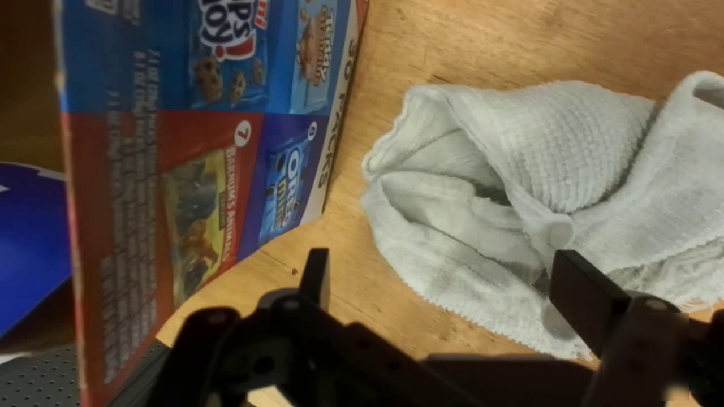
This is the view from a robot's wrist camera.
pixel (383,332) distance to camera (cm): 33.6
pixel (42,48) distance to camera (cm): 31.7
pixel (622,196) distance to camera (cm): 20.4
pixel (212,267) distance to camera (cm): 18.4
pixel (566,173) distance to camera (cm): 20.7
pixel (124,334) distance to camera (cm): 12.8
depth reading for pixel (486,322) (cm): 26.1
